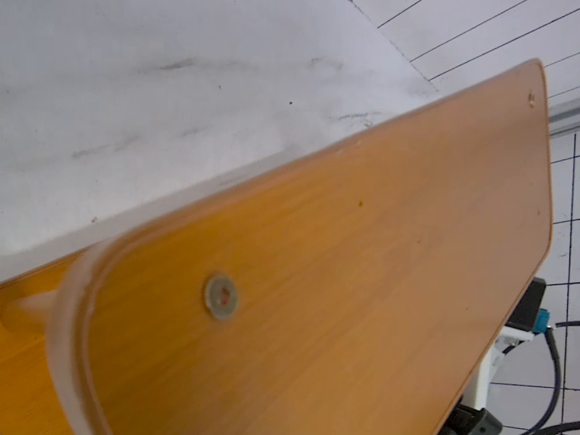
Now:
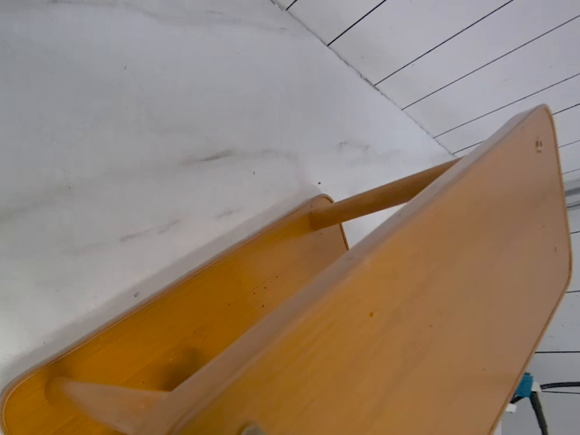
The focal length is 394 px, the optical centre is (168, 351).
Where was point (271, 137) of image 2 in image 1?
[238, 48]
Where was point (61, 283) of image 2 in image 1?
[5, 204]
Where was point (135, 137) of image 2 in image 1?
[84, 37]
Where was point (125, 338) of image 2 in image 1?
hidden
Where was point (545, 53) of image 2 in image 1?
out of view
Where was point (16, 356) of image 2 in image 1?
out of view
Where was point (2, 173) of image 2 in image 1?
out of view
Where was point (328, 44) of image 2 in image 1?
out of view
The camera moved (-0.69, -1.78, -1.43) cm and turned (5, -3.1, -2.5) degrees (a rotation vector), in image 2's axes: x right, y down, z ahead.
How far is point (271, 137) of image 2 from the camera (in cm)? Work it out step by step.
Same point in image 1: (238, 48)
Lens distortion: small, but non-square pixels can throw off triangulation
Depth ~ 30.1 cm
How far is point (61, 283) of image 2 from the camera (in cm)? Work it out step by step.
Same point in image 1: (5, 204)
Lens distortion: small, but non-square pixels can throw off triangulation
Depth ~ 20.8 cm
